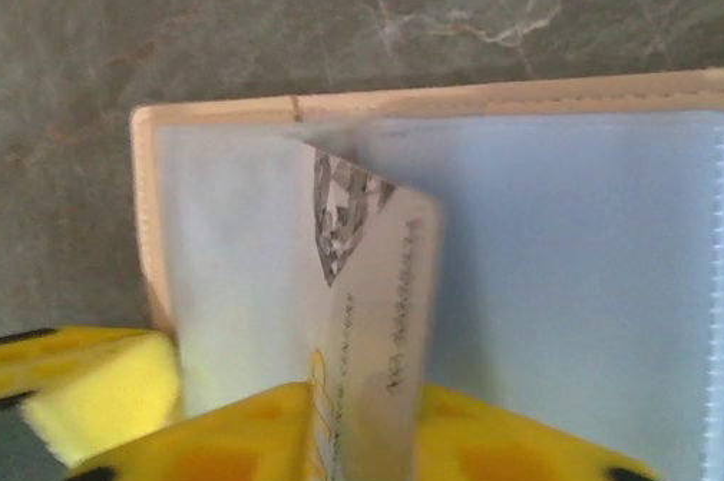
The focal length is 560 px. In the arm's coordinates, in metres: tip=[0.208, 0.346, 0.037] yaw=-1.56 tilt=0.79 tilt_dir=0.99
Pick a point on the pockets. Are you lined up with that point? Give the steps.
Pockets: at (568, 289)
Going straight down, the gripper lands at: (360, 409)
Gap right in the image ≈ 0.028 m
Gap up in the image ≈ 0.021 m
Image right, in the arm's axes = (cos(yaw), sin(yaw)) = (cos(-1.56), sin(-1.56)) = (0.011, -1.000)
Image up, in the arm's axes = (-sin(yaw), cos(yaw)) = (1.000, 0.011)
Move = gap right × image right + gap up × image up = 0.028 × (0.011, -1.000) + 0.021 × (1.000, 0.011) = (0.021, -0.028) m
Target = tip + move = (0.208, 0.346) + (0.021, -0.028) = (0.229, 0.318) m
Distance to move = √(0.021² + (-0.028)²) = 0.035 m
Lined up (within 0.02 m)? 0.035 ≥ 0.02, so no
